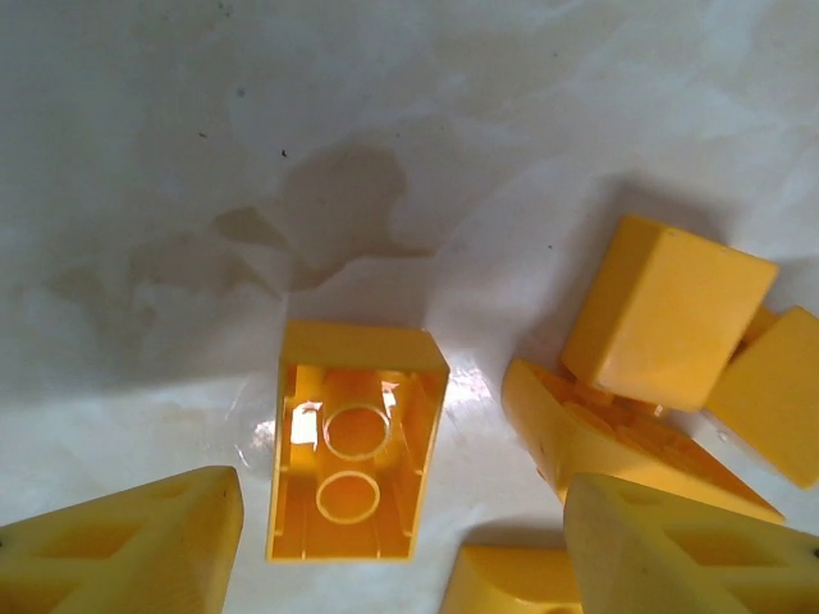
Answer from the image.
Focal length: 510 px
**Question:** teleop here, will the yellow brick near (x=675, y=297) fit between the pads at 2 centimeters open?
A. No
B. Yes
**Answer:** A.

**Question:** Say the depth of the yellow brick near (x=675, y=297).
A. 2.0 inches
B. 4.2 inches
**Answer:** B.

